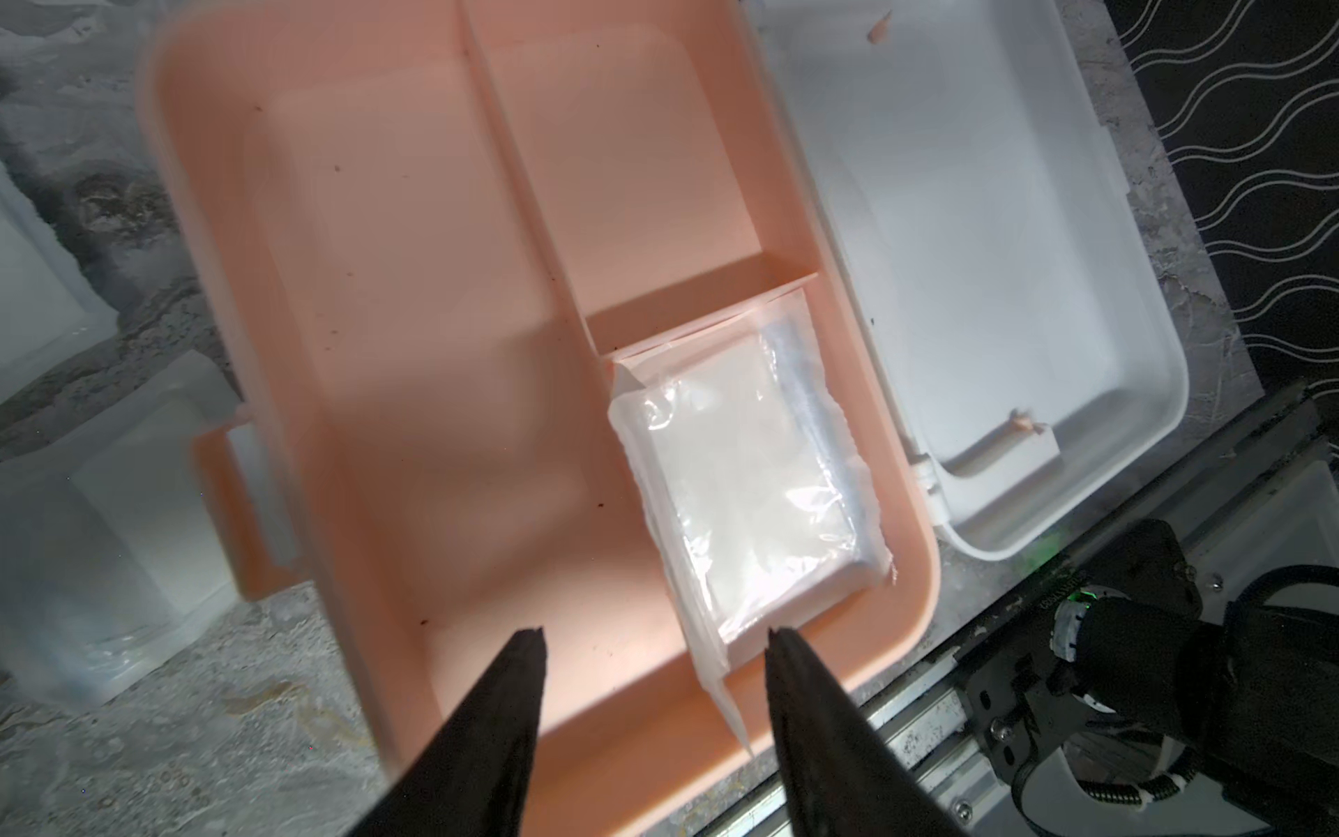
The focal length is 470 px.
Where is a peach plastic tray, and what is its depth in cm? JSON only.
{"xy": [481, 190], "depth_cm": 14.3}
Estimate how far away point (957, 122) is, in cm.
20.7
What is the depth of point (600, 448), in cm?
14.9
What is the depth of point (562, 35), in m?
0.146
